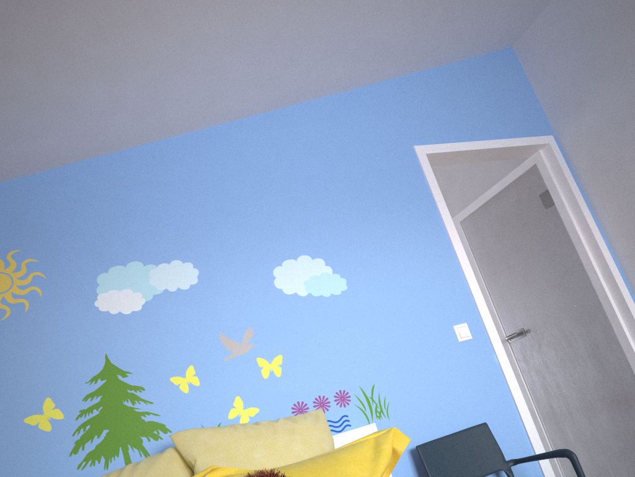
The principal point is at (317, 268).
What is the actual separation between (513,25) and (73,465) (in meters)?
3.30

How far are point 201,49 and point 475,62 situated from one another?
2.02m

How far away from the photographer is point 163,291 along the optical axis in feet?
7.36

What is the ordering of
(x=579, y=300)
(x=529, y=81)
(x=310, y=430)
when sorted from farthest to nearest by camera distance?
(x=529, y=81) → (x=579, y=300) → (x=310, y=430)

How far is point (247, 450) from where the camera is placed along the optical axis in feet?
5.82

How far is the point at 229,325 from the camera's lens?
2.28m

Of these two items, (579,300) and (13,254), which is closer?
(13,254)

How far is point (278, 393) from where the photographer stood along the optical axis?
7.34ft

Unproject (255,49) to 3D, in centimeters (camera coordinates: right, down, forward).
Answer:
(-26, -90, 227)

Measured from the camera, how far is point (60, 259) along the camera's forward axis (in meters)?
2.16

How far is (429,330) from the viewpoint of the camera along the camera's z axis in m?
2.58

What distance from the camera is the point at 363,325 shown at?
97.7 inches

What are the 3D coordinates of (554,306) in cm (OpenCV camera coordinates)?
(150, 24, 347)

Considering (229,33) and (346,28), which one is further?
(346,28)

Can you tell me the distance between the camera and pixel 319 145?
2.79 meters

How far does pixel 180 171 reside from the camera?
8.14 ft

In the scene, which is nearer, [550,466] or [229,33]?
[229,33]

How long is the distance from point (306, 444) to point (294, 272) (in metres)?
0.84

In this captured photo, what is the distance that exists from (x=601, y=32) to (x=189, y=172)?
2.39 m

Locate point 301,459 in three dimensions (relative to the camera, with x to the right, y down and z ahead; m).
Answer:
(-0.05, 0.62, 1.80)

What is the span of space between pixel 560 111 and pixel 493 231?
0.89m

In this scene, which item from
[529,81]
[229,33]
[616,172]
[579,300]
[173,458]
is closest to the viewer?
[173,458]

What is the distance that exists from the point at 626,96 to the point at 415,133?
3.76 feet
